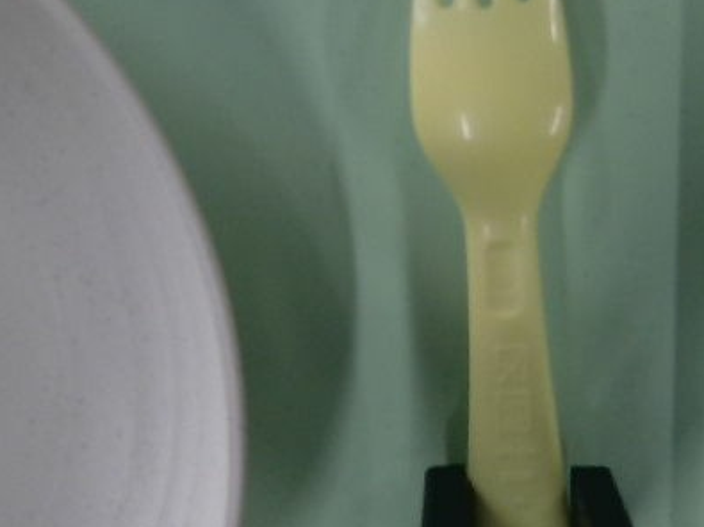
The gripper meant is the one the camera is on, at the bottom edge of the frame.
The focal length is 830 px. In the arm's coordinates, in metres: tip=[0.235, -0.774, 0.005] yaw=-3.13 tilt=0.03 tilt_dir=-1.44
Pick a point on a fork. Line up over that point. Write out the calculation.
Fork: at (491, 64)
Going straight down, the gripper lands at: (518, 521)
Gap right in the picture ≈ -0.004 m
Gap up in the picture ≈ 0.086 m
Picture right, in the arm's axes = (cos(yaw), sin(yaw)) = (cos(-3.13), sin(-3.13)) = (-1.000, -0.012)
Picture up, in the arm's axes = (-sin(yaw), cos(yaw)) = (0.012, -1.000)
Move = gap right × picture right + gap up × picture up = -0.004 × (-1.000, -0.012) + 0.086 × (0.012, -1.000) = (0.005, -0.086) m
New position = tip + move = (0.235, -0.774) + (0.005, -0.086) = (0.240, -0.860) m
Length of the move = √(0.005² + (-0.086)²) = 0.086 m
Lined up already (within 0.02 m)? 0.086 ≥ 0.02, so no
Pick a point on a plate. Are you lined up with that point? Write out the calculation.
Plate: at (63, 381)
Going straight down, the gripper lands at: (518, 521)
Gap right in the picture ≈ -0.082 m
Gap up in the picture ≈ 0.032 m
Picture right, in the arm's axes = (cos(yaw), sin(yaw)) = (cos(-3.13), sin(-3.13)) = (-1.000, -0.012)
Picture up, in the arm's axes = (-sin(yaw), cos(yaw)) = (0.012, -1.000)
Move = gap right × picture right + gap up × picture up = -0.082 × (-1.000, -0.012) + 0.032 × (0.012, -1.000) = (0.082, -0.031) m
New position = tip + move = (0.235, -0.774) + (0.082, -0.031) = (0.317, -0.805) m
Length of the move = √(0.082² + (-0.031)²) = 0.088 m
Lined up (within 0.02 m)? 0.088 ≥ 0.02, so no
